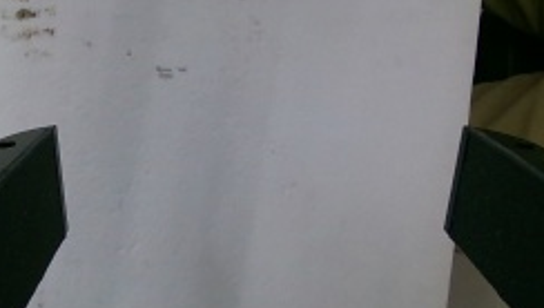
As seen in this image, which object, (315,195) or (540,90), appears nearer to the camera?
(315,195)

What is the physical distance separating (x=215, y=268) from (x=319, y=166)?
78mm

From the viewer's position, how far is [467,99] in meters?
0.27

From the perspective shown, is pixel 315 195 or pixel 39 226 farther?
pixel 315 195

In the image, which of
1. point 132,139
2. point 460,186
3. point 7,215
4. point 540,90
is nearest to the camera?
point 7,215

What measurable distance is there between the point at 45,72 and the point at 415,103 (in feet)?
0.64

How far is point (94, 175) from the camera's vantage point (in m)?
0.25

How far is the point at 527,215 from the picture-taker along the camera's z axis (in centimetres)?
9.0

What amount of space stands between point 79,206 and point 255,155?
0.10 m

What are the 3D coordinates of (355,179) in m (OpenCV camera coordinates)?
(0.043, 0.013, 0.263)

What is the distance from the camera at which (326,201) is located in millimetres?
262

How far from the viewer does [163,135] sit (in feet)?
0.82

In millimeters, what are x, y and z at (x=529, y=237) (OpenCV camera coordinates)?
(44, 14, 89)

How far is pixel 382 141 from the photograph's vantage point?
0.26 m

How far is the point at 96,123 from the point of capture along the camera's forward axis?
9.69 inches

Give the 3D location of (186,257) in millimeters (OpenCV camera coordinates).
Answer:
(-47, 56, 257)

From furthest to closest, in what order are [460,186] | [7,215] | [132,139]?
[132,139], [460,186], [7,215]

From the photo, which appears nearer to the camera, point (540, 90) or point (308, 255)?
point (308, 255)

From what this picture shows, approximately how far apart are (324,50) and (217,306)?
5.83 inches

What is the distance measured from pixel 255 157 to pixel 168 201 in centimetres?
5.2

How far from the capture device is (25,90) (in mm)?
241

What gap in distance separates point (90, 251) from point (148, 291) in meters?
0.04

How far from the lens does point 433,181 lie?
26.7 cm
